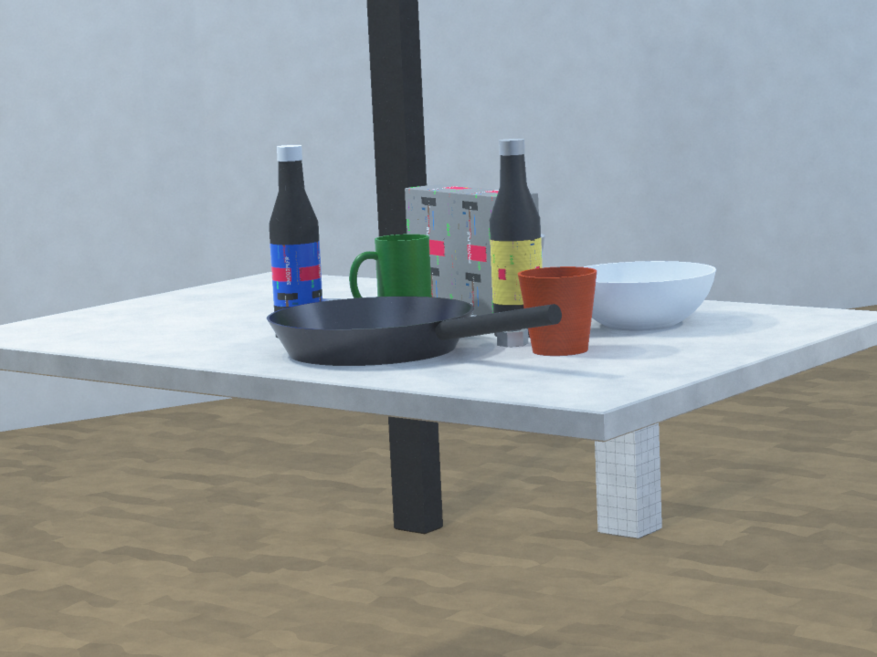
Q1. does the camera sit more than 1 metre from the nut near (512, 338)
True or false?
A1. true

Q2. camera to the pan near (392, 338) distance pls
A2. 2.28 metres

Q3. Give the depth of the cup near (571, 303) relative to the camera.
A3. 2.29 metres

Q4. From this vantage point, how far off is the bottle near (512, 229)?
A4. 2.41 metres

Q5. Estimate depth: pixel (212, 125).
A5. 5.65 metres

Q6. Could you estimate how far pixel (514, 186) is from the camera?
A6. 2.42 metres

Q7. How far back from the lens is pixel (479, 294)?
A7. 2.60 metres

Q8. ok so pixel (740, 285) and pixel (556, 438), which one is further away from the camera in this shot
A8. pixel (740, 285)

